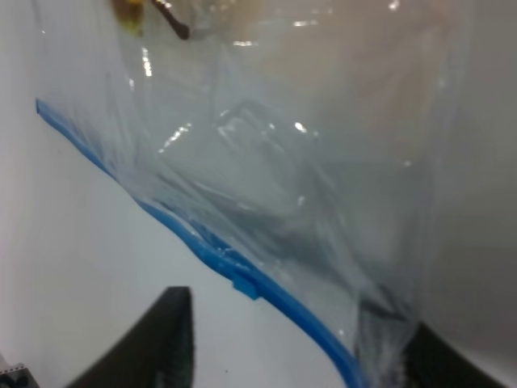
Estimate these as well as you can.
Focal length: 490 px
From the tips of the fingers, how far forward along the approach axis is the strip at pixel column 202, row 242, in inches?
3.0 inches

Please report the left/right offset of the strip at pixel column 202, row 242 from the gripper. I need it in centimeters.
left 2.4 centimeters

